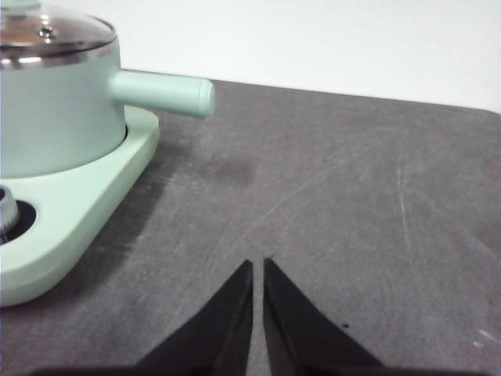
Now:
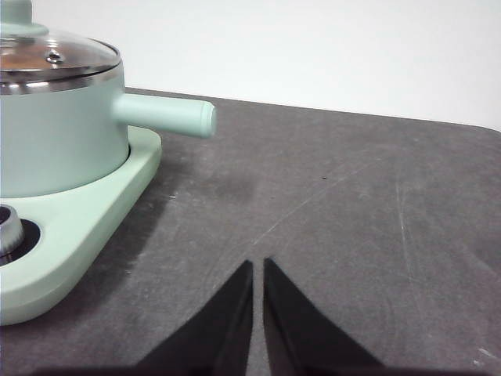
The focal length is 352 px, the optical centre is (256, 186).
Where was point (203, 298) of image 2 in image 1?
[203, 280]
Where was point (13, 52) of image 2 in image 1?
[4, 26]
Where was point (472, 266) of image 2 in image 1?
[473, 249]
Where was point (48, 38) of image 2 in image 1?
[40, 13]
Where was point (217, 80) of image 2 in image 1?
[215, 60]
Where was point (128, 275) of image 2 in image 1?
[127, 257]
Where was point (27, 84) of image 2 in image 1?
[19, 60]
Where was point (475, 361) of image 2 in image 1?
[475, 343]
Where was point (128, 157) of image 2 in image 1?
[125, 138]
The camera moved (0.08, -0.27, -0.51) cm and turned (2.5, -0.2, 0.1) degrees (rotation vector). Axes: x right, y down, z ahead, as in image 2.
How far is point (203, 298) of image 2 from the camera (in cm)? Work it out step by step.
Same point in image 1: (203, 280)
Lens distortion: small
Without the rotation = (203, 280) rotated by (-2.5, 0.2, -0.1) degrees = (204, 297)
Parallax in x = 204 − 203 = 1 px, too small to triangulate
Estimated depth ≈ 27.3 cm
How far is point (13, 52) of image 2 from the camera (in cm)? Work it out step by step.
Same point in image 1: (4, 26)
Lens distortion: small
Without the rotation = (4, 26) rotated by (-2.5, 0.2, -0.1) degrees = (10, 45)
Parallax in y = 45 − 52 = -7 px, too small to triangulate
Estimated depth ≈ 24.9 cm
